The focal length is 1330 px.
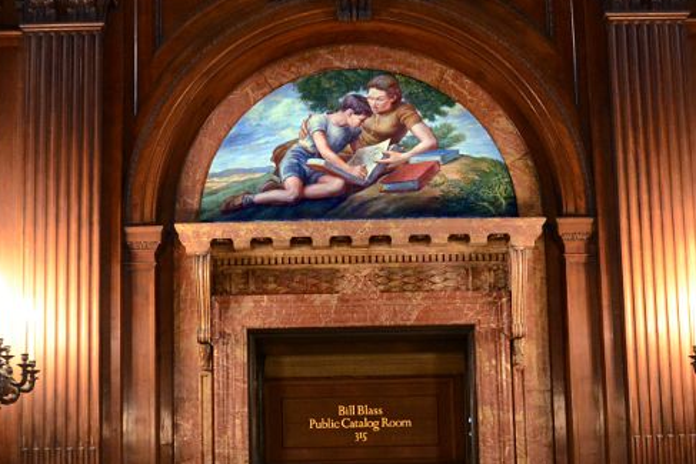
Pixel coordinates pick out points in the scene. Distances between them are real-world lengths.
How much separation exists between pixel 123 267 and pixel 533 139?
362 cm

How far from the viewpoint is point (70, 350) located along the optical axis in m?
10.5

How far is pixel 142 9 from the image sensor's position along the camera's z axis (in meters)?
11.5

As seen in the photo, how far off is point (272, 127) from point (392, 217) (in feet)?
4.30

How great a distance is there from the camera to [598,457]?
10503 mm

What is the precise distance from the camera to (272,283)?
37.6 feet

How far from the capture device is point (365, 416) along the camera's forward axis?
464 inches

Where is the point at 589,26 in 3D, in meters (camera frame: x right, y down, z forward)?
(2.03, -1.72, 11.37)

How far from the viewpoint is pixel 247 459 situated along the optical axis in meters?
11.0

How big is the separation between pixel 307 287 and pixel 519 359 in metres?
1.92

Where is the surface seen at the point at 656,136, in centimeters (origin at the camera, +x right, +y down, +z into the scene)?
(251, -77, 1093)

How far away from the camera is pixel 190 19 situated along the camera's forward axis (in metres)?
11.5

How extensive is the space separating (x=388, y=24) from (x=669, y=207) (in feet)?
9.31

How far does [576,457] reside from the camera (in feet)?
34.4

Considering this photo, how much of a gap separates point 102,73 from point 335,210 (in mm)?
2242

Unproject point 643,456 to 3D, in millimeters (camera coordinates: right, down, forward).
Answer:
(2302, 1745, 10249)

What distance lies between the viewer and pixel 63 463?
10228 mm

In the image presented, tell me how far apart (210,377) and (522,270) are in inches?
108
